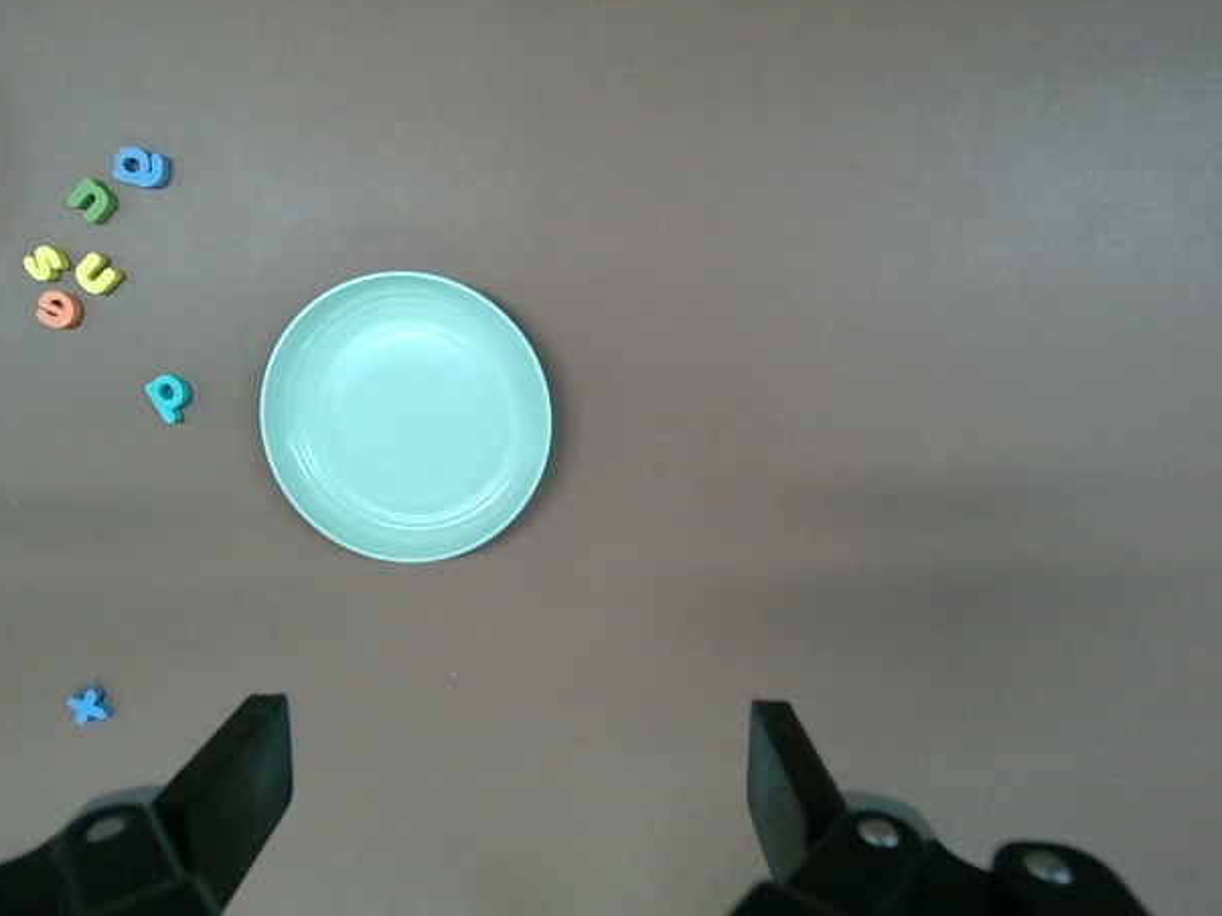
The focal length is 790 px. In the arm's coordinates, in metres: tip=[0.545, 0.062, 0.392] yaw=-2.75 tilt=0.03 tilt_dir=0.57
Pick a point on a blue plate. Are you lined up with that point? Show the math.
Blue plate: pixel (404, 404)
Where the gripper would land: (575, 450)
Offset right in the picture ≈ -0.119 m
Offset up in the picture ≈ 0.035 m
Picture right, in the arm's axes = (cos(yaw), sin(yaw)) = (cos(-2.75), sin(-2.75)) = (-0.924, -0.382)
Picture up, in the arm's axes = (-sin(yaw), cos(yaw)) = (0.382, -0.924)
Move = offset right × picture right + offset up × picture up = -0.119 × (-0.924, -0.382) + 0.035 × (0.382, -0.924) = (0.123, 0.013) m
Target = tip + move = (0.545, 0.062) + (0.123, 0.013) = (0.668, 0.075) m
Length of the move = √(0.123² + 0.013²) = 0.124 m
Lined up (within 0.02 m)? 0.124 ≥ 0.02, so no
